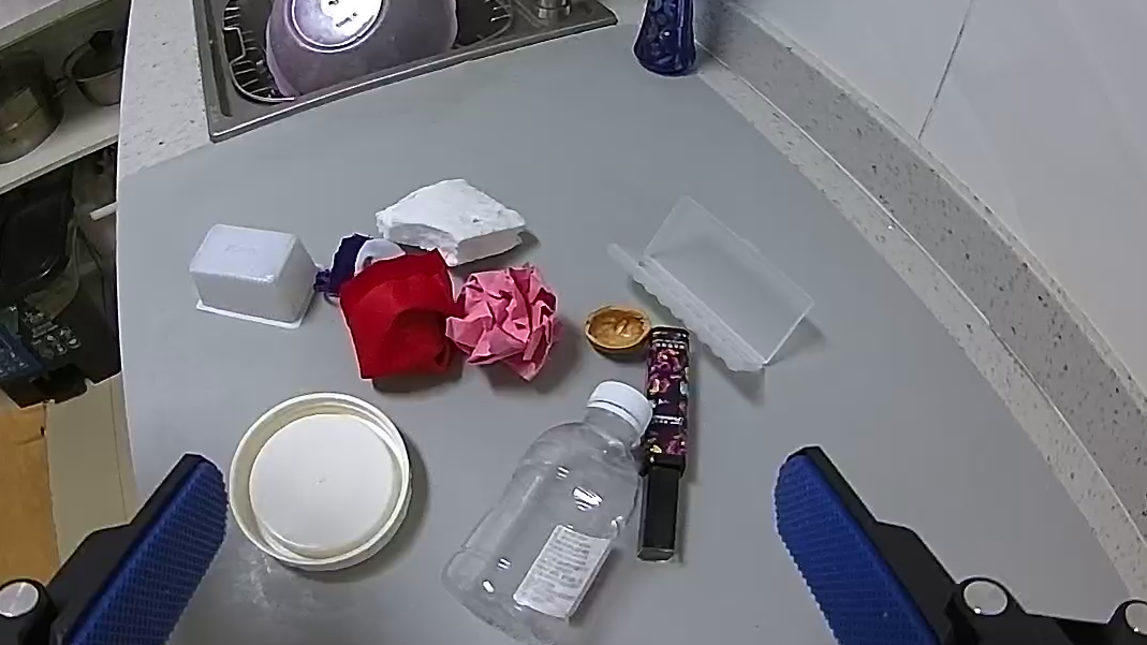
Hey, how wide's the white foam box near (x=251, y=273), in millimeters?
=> 57 millimeters
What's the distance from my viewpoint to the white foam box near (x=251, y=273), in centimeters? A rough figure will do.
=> 38 centimeters
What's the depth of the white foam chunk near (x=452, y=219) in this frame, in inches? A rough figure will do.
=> 16 inches
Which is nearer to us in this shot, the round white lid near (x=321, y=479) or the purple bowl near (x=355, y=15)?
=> the round white lid
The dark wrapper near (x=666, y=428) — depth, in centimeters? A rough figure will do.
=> 32 centimeters
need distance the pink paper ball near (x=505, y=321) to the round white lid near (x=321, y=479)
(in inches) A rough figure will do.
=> 5 inches
